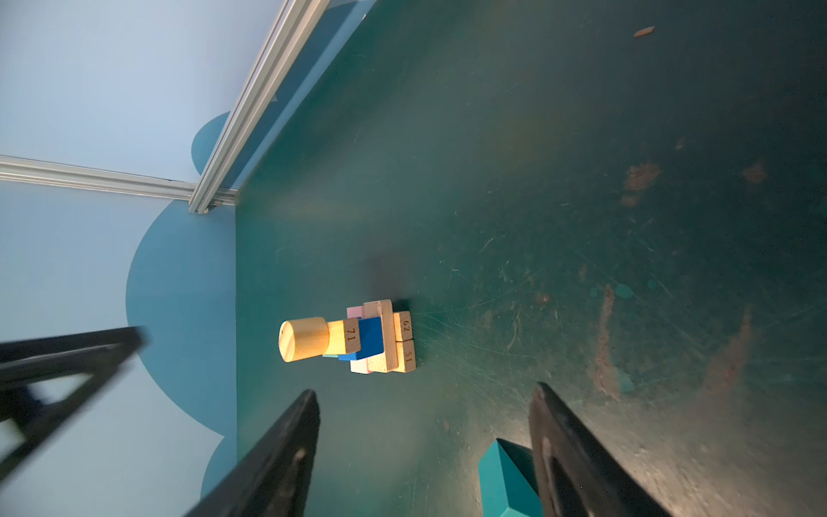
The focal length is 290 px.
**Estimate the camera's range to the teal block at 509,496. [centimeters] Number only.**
17.8

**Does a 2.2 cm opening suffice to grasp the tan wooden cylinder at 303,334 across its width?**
no

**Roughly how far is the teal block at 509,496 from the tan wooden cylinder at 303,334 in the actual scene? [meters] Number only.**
0.173

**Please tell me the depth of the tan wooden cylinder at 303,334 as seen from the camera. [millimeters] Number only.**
228

